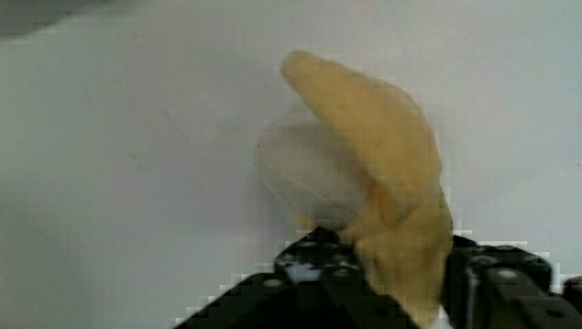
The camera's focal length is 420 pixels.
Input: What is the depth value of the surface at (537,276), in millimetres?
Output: about 120 mm
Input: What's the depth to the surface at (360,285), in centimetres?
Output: about 10.6 cm
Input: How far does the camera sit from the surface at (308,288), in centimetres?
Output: about 11.2 cm
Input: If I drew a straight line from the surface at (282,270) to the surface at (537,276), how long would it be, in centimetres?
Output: about 7.2 cm
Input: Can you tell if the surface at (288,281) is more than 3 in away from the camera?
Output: yep
